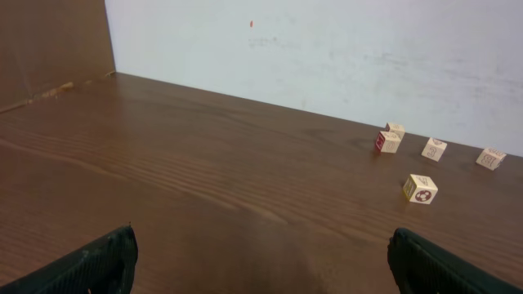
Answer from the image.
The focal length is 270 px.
### Could a parallel gripper set to 6.8 cm close around the snail-picture block located at (387, 141)?
Yes.

